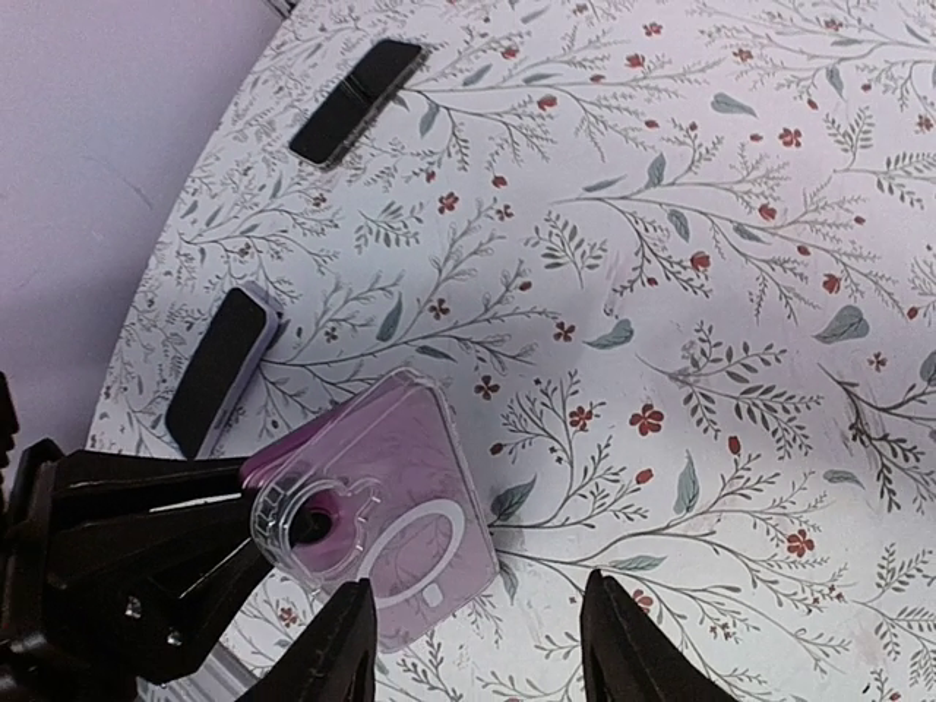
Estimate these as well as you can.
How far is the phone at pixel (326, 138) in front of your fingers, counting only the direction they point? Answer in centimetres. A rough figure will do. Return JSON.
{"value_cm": 38}
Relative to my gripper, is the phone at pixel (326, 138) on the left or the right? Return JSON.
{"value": "left"}
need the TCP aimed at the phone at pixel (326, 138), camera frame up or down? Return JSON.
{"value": "up"}
